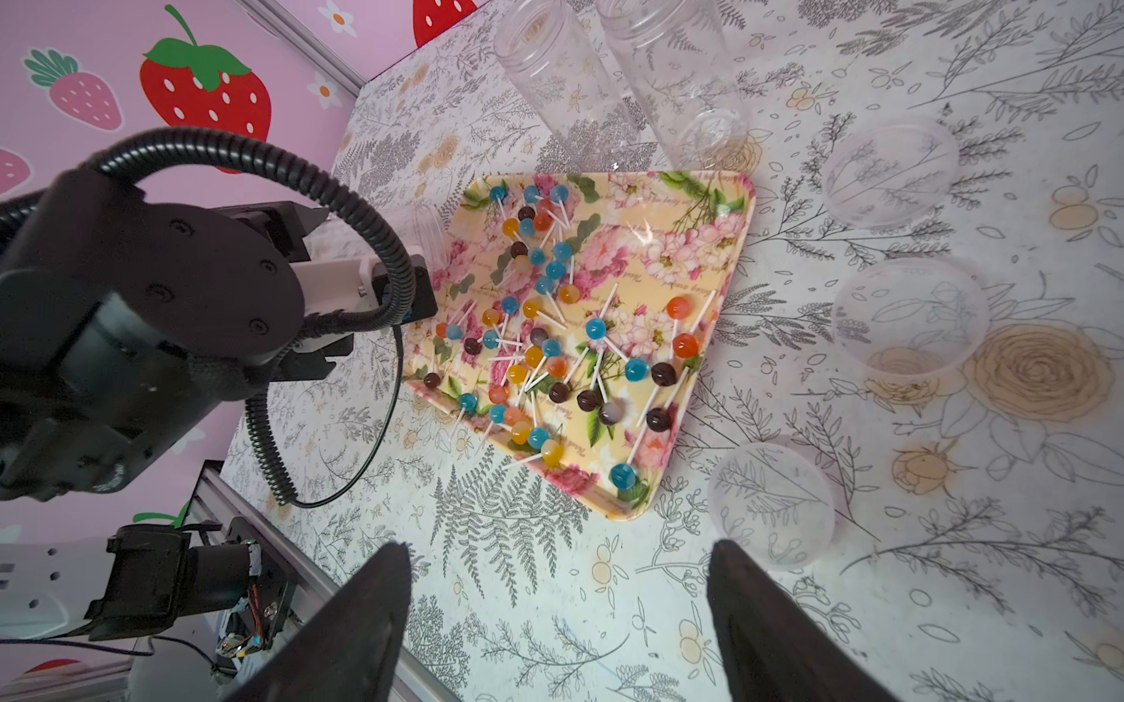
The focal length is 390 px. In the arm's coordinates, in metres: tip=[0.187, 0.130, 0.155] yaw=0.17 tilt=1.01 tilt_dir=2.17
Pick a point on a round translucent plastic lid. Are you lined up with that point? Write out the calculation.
Round translucent plastic lid: at (770, 495)
Where the gripper would land if it went straight down: (713, 548)
Offset right in the image ~ 0.032 m
Offset up in the image ~ 0.024 m
Image right, in the arm's axes = (cos(yaw), sin(yaw)) = (cos(0.17), sin(0.17)) = (0.986, 0.169)
Image up, in the arm's axes = (-sin(yaw), cos(yaw)) = (-0.169, 0.986)
Move = offset right * image right + offset up * image up = 0.032 * (0.986, 0.169) + 0.024 * (-0.169, 0.986) = (0.027, 0.029) m
Target = tip + move = (0.187, 0.130) + (0.027, 0.029) = (0.214, 0.159) m
Length of the move = sqrt(0.027**2 + 0.029**2) = 0.040 m
Lined up (within 0.02 m)? 0.040 >= 0.02, so no
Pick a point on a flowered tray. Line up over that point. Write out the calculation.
Flowered tray: at (653, 235)
Where the gripper would land if it went straight down: (713, 548)
Offset right in the image ~ -0.011 m
Offset up in the image ~ 0.191 m
Image right, in the arm's axes = (cos(yaw), sin(yaw)) = (cos(0.17), sin(0.17)) = (0.986, 0.169)
Image up, in the arm's axes = (-sin(yaw), cos(yaw)) = (-0.169, 0.986)
Move = offset right * image right + offset up * image up = -0.011 * (0.986, 0.169) + 0.191 * (-0.169, 0.986) = (-0.043, 0.186) m
Target = tip + move = (0.187, 0.130) + (-0.043, 0.186) = (0.144, 0.316) m
Length of the move = sqrt((-0.043)**2 + 0.186**2) = 0.191 m
Already lined up (within 0.02 m)? 0.191 >= 0.02, so no
